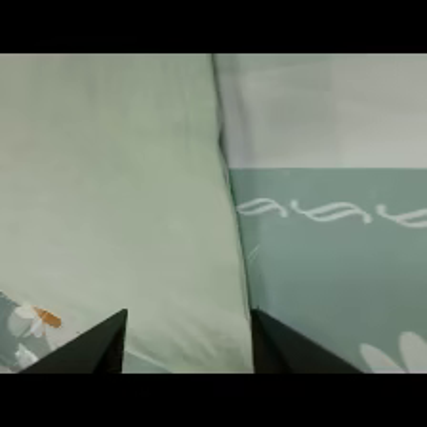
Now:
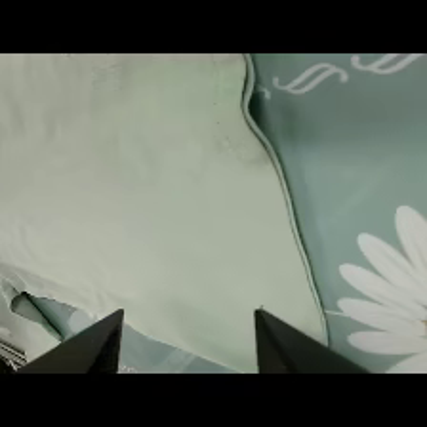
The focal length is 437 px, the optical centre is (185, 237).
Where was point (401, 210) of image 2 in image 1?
[403, 332]
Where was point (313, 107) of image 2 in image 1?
[329, 234]
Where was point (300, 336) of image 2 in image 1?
on the gripper
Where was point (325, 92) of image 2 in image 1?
[343, 225]
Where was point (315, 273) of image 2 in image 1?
hidden
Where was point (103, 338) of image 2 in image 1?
on the gripper
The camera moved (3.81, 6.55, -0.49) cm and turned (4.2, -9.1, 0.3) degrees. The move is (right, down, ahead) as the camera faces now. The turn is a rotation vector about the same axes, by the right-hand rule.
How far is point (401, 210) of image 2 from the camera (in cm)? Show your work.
In image 1: (403, 332)
Lens distortion: small
With the camera's turn undone = (403, 332) rotated by (-4.2, 9.1, -0.3) degrees = (504, 376)
Shift in y = 376 − 210 = 166 px
Pixels from centre = 376 − 237 = 139 px
Depth = (focal length × move down − pixels from centre × move ahead) ÷ shift = (437 × 6.55 − 139 × (-0.49)) ÷ 166 = (2862.35 − (-68.11)) ÷ 166 = 2930.46 ÷ 166 = 17.7 cm
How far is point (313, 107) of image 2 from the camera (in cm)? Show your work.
In image 1: (329, 234)
Lens distortion: small
With the camera's turn undone = (329, 234) rotated by (-4.2, 9.1, -0.3) degrees = (411, 266)
Shift in y = 266 − 107 = 159 px
Pixels from centre = 266 − 237 = 29 px
Depth = (focal length × move down − pixels from centre × move ahead) ÷ shift = (437 × 6.55 − 29 × (-0.49)) ÷ 159 = (2862.35 − (-14.21)) ÷ 159 = 2876.56 ÷ 159 = 18.1 cm
